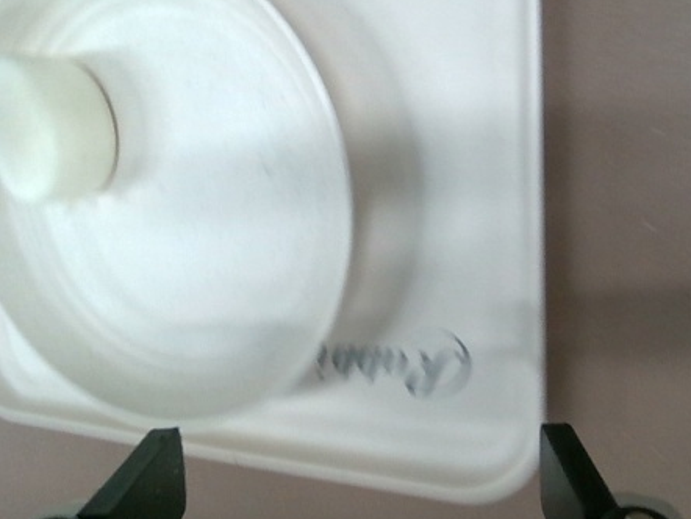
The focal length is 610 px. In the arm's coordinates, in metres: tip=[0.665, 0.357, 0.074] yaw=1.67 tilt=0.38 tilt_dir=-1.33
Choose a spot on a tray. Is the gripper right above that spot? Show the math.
Tray: at (446, 74)
Going straight down, the gripper lands at: (444, 342)
Gap right in the picture ≈ 0.001 m
Gap up in the picture ≈ 0.100 m
Picture right, in the arm's axes = (cos(yaw), sin(yaw)) = (cos(1.67), sin(1.67)) = (-0.099, 0.995)
Picture up, in the arm's axes = (-sin(yaw), cos(yaw)) = (-0.995, -0.099)
Move = gap right × picture right + gap up × picture up = 0.001 × (-0.099, 0.995) + 0.100 × (-0.995, -0.099) = (-0.100, -0.009) m
New position = tip + move = (0.665, 0.357) + (-0.100, -0.009) = (0.565, 0.348) m
Distance to move = √((-0.100)² + (-0.009)²) = 0.100 m
Lined up (within 0.02 m)? 0.100 ≥ 0.02, so no
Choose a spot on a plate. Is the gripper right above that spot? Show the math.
Plate: at (211, 246)
Going straight down, the gripper lands at: (444, 342)
Gap right in the picture ≈ -0.103 m
Gap up in the picture ≈ 0.030 m
Picture right, in the arm's axes = (cos(yaw), sin(yaw)) = (cos(1.67), sin(1.67)) = (-0.099, 0.995)
Picture up, in the arm's axes = (-sin(yaw), cos(yaw)) = (-0.995, -0.099)
Move = gap right × picture right + gap up × picture up = -0.103 × (-0.099, 0.995) + 0.030 × (-0.995, -0.099) = (-0.020, -0.105) m
New position = tip + move = (0.665, 0.357) + (-0.020, -0.105) = (0.645, 0.252) m
Distance to move = √((-0.020)² + (-0.105)²) = 0.107 m
Lined up (within 0.02 m)? 0.107 ≥ 0.02, so no
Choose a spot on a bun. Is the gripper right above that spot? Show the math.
Bun: at (39, 128)
Going straight down, the gripper lands at: (444, 342)
Gap right in the picture ≈ -0.155 m
Gap up in the picture ≈ 0.083 m
Picture right, in the arm's axes = (cos(yaw), sin(yaw)) = (cos(1.67), sin(1.67)) = (-0.099, 0.995)
Picture up, in the arm's axes = (-sin(yaw), cos(yaw)) = (-0.995, -0.099)
Move = gap right × picture right + gap up × picture up = -0.155 × (-0.099, 0.995) + 0.083 × (-0.995, -0.099) = (-0.067, -0.162) m
New position = tip + move = (0.665, 0.357) + (-0.067, -0.162) = (0.598, 0.195) m
Distance to move = √((-0.067)² + (-0.162)²) = 0.175 m
Lined up (within 0.02 m)? 0.175 ≥ 0.02, so no
